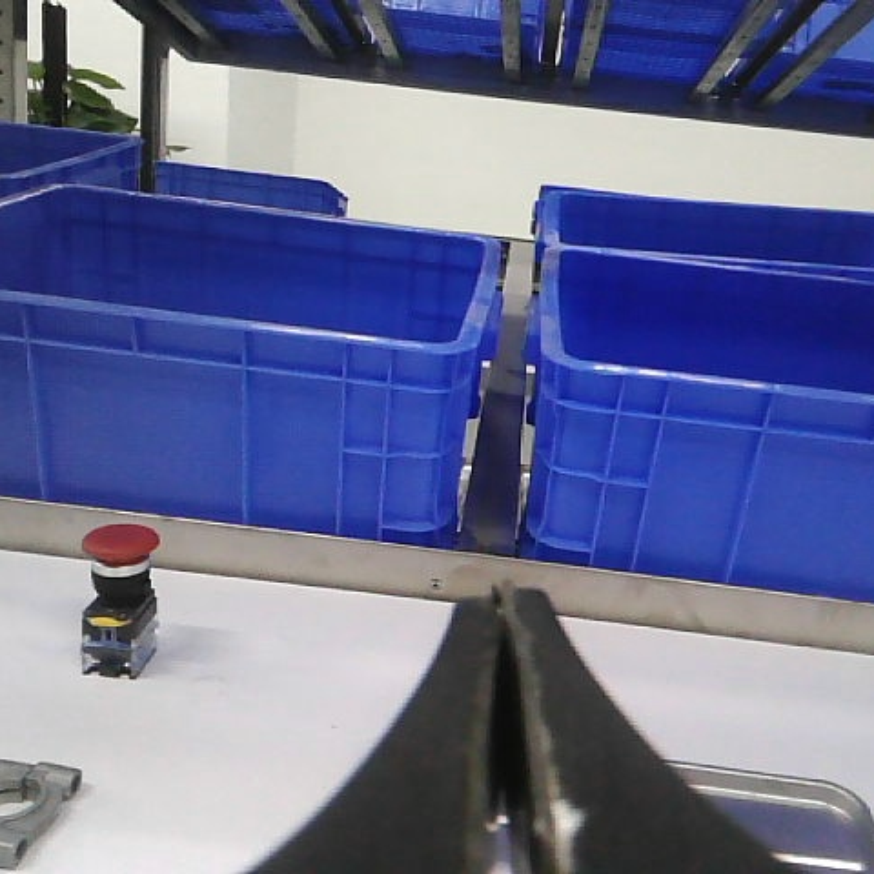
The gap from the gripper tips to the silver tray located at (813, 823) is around 0.383 metres.
